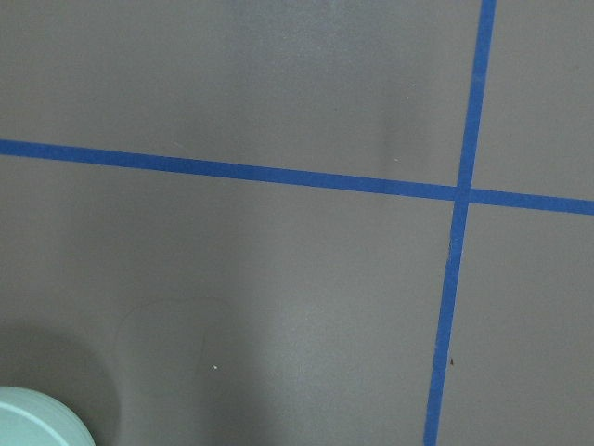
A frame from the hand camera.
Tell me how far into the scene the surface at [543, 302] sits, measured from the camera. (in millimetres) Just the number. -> 311
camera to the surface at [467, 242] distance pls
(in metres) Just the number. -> 0.305
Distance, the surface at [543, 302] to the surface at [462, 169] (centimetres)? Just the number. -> 11.4
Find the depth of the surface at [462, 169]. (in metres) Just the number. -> 0.301
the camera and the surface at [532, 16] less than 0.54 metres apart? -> yes
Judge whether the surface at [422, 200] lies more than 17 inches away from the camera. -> no
